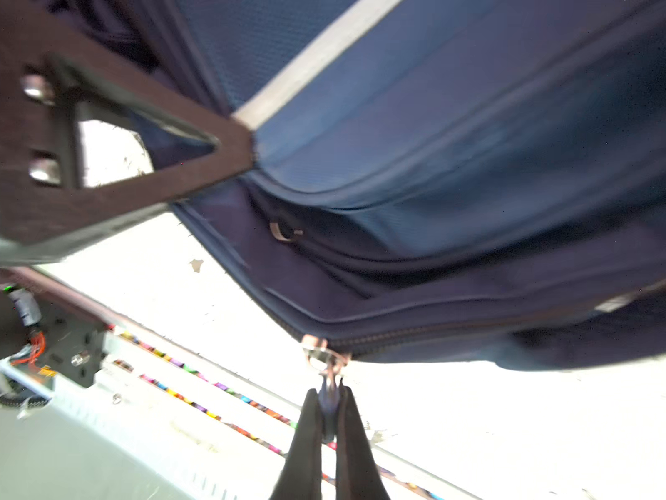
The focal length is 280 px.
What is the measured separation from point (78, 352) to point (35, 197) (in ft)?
0.92

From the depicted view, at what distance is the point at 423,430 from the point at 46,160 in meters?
0.25

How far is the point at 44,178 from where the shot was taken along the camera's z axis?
7.2cm

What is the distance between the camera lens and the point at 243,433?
0.818ft

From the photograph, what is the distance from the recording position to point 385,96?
7.7 cm

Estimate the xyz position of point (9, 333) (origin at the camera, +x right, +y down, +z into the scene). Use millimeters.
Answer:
(-297, 71, 252)

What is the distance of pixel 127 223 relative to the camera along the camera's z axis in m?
0.09

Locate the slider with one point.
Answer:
(317, 351)

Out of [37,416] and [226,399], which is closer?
[226,399]

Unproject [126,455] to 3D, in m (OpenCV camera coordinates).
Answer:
(-0.209, 0.194, 0.284)

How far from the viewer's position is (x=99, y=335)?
26.4 cm

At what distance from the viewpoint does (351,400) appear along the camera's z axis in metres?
0.09

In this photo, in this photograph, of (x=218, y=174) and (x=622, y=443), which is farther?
(x=622, y=443)

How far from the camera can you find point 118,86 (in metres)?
0.08

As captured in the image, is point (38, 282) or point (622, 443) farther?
point (38, 282)

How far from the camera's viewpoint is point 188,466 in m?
0.27

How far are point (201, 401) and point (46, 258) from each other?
226 millimetres

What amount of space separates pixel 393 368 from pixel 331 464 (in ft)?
0.28
